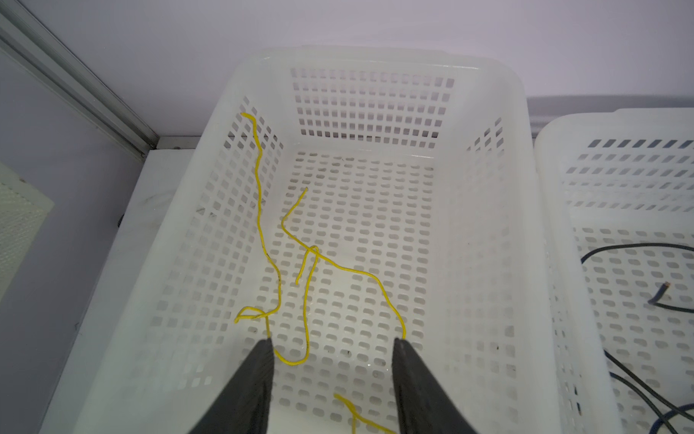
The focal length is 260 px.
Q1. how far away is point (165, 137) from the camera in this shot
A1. 38.0 cm

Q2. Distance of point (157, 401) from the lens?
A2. 18.4 cm

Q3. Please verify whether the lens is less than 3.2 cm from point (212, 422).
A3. Nope

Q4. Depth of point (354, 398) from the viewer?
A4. 23.0 cm

